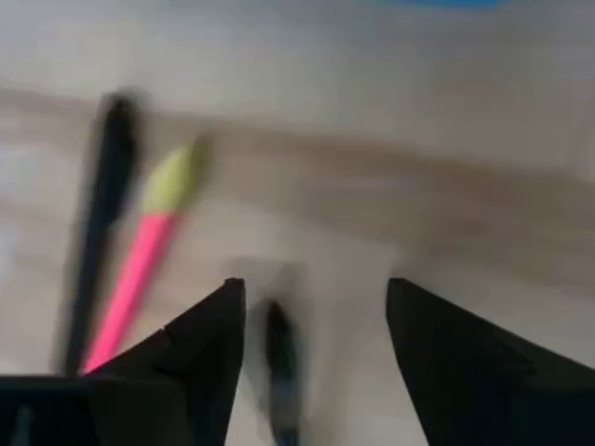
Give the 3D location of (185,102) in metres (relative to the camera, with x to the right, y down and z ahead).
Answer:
(-0.031, -0.034, 0.111)

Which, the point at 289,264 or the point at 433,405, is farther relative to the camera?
the point at 289,264

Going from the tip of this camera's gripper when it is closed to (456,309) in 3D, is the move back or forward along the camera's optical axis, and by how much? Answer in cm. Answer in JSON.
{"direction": "back", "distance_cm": 2.5}

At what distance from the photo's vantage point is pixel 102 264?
0.476 feet

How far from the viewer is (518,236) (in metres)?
0.094

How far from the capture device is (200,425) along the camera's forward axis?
0.215 ft

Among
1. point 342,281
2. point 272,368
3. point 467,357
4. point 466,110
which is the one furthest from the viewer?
point 272,368

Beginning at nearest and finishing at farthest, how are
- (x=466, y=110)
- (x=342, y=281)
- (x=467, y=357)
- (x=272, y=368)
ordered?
(x=467, y=357) → (x=466, y=110) → (x=342, y=281) → (x=272, y=368)

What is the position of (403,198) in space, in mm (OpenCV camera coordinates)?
(26, -6, 100)

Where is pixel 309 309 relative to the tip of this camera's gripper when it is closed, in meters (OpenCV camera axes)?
(-0.002, 0.007, 0.011)

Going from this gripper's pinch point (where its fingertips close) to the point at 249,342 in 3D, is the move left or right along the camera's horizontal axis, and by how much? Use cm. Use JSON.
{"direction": "left", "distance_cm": 2.1}

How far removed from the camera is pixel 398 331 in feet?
0.318

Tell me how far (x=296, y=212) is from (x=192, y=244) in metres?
0.038

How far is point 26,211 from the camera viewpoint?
152mm

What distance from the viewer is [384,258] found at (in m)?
0.107

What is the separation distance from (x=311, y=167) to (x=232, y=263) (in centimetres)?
4.1

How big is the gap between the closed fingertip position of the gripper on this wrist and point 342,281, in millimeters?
9

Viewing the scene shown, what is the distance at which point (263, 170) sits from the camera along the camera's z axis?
0.110 metres

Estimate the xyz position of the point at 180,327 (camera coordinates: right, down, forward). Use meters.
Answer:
(-0.022, 0.020, 0.075)

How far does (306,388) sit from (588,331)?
0.079 meters

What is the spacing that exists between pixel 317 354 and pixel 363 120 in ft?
0.236

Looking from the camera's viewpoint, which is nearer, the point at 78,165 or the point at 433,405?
the point at 433,405

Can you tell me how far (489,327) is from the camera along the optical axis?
0.247ft

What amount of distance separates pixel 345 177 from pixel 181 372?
6.3 cm

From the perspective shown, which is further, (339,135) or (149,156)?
(149,156)

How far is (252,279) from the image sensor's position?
12.4cm

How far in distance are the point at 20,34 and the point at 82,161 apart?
43 millimetres
